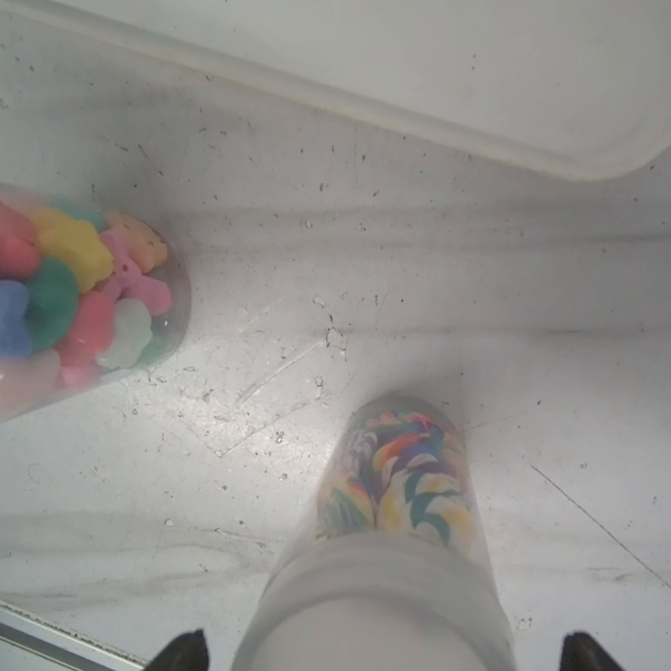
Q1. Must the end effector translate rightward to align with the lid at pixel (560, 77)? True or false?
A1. True.

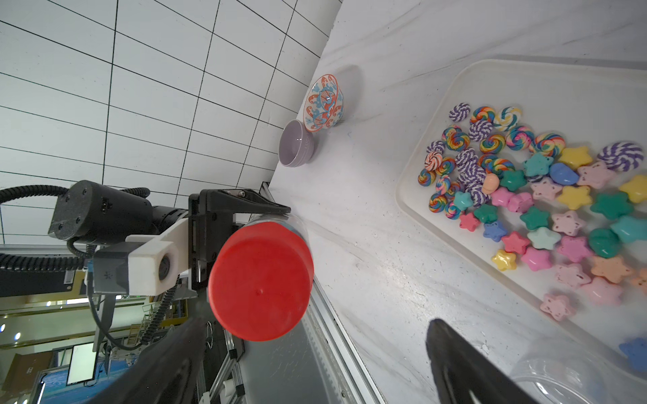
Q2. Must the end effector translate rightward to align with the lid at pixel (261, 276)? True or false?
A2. False.

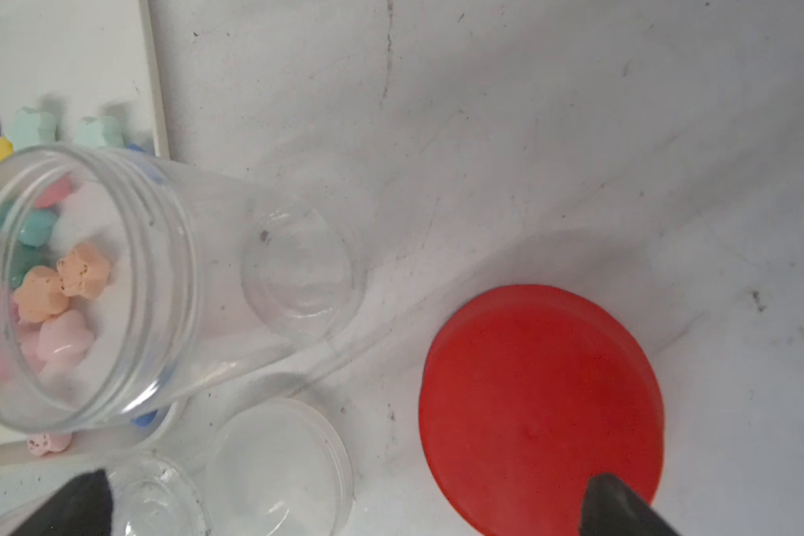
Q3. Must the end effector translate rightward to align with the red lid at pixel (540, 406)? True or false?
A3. True.

